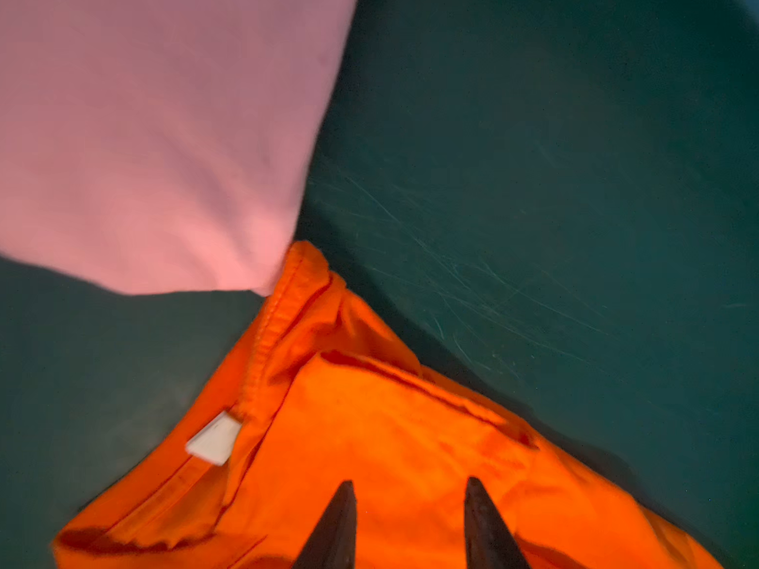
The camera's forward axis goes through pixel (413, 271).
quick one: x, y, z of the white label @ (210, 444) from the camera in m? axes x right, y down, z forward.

[-0.110, 0.082, 0.182]

